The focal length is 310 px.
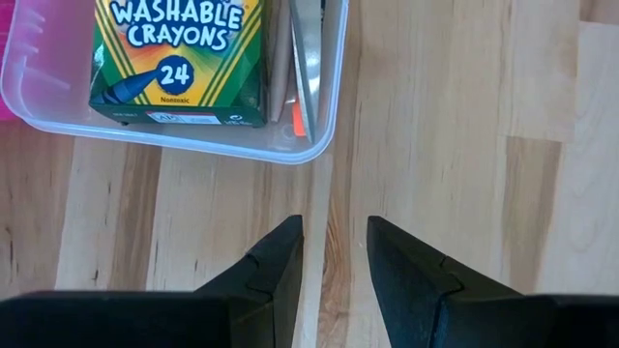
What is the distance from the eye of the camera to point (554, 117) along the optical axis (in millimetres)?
175

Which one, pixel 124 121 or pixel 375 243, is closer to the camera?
pixel 375 243

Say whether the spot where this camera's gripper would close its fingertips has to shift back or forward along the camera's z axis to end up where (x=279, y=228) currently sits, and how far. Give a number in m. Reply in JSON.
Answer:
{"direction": "back", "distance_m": 0.018}

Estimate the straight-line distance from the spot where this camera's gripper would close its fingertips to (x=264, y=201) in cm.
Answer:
6.2

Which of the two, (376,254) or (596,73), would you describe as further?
(596,73)

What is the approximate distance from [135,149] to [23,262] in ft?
0.256

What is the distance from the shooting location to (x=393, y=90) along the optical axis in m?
0.167

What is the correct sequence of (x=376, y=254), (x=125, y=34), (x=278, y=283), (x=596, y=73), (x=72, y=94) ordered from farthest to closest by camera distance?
(x=596, y=73) → (x=72, y=94) → (x=125, y=34) → (x=376, y=254) → (x=278, y=283)

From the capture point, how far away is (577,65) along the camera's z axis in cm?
17.6

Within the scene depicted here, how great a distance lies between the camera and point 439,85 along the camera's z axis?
0.554ft

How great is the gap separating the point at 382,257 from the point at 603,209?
16.9 cm

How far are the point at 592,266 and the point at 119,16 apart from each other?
0.879 feet

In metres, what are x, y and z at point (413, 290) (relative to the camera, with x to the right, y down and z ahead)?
(0.023, 0.026, 0.070)

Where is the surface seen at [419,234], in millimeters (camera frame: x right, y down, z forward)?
(57, 31, 166)

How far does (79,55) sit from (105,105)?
4.5cm

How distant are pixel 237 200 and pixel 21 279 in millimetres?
115

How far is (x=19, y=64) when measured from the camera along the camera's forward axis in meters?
0.125

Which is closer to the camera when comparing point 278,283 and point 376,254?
point 278,283

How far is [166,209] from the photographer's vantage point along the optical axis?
157mm

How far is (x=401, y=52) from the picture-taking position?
168 millimetres

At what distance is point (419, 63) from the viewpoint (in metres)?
0.168

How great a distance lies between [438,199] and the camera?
0.554 feet

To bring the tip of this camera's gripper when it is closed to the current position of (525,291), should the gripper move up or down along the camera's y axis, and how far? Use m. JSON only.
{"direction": "down", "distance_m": 0.044}

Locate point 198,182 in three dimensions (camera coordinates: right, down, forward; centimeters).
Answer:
(-5.7, 0.3, 15.9)

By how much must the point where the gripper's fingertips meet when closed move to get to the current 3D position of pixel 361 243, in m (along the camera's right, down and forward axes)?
(0.016, 0.016, 0.054)

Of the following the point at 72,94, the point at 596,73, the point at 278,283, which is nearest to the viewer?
the point at 278,283
